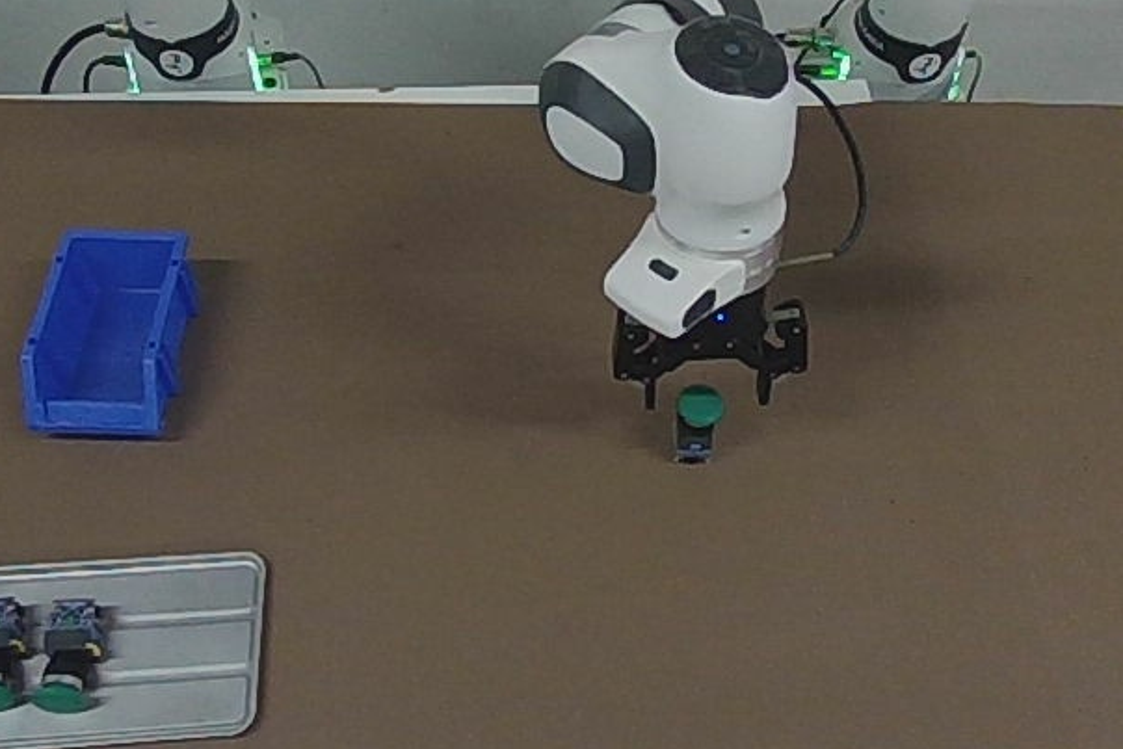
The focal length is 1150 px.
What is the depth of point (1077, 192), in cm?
117.4
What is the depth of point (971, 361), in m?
1.051
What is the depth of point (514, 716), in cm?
86.4
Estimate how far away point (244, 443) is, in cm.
99.3
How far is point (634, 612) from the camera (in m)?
0.912
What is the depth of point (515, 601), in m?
0.915
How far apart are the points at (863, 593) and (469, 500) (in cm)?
33.0
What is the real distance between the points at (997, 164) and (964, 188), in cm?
6.0
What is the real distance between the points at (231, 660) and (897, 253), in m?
0.717
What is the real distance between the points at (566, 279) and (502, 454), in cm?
20.1
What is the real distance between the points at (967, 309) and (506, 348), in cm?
43.8
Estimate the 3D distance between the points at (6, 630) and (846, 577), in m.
0.657
